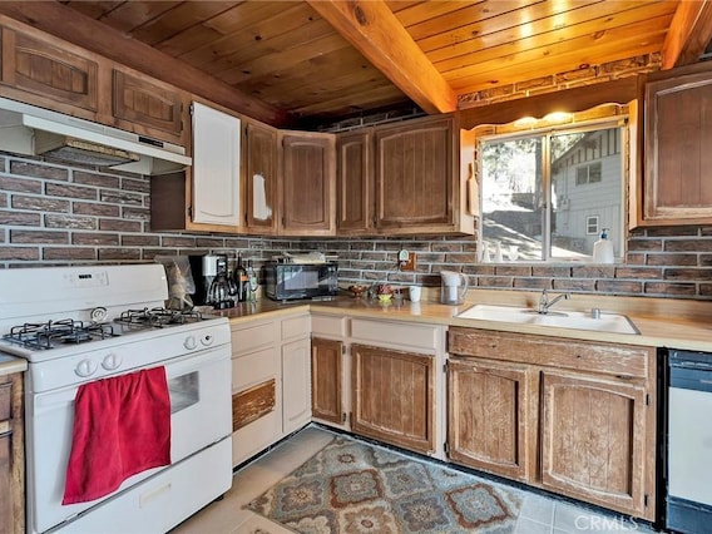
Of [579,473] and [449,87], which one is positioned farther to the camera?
[449,87]

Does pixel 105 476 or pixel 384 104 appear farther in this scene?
pixel 384 104

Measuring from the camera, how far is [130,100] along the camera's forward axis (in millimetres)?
1910

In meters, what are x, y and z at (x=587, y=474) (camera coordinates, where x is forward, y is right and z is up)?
(1.74, 1.08, -0.97)

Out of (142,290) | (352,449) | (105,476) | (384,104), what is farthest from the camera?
(384,104)

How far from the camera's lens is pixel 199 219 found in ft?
7.25

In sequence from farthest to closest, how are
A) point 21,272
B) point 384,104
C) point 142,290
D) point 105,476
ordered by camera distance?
point 384,104, point 142,290, point 21,272, point 105,476

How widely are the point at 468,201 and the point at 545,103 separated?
68 cm

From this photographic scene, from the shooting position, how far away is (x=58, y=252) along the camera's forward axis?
1915mm

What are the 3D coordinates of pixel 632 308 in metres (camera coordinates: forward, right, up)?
(2.10, 1.57, -0.24)

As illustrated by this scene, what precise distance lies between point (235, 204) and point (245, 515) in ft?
5.52

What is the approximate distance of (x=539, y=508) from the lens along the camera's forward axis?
180 cm

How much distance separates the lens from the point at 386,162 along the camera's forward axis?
2.61 meters

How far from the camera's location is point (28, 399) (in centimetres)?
128

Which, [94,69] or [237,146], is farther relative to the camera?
[237,146]

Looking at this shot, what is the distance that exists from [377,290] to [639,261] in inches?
66.7

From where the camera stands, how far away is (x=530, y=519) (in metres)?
1.73

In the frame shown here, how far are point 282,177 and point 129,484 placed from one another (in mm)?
1972

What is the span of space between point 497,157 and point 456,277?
2.99ft

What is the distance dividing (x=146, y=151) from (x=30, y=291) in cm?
75

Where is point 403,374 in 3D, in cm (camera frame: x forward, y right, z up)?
(225, 28, -63)

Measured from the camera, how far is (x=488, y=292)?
2.54m

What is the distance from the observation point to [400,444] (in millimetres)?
2264
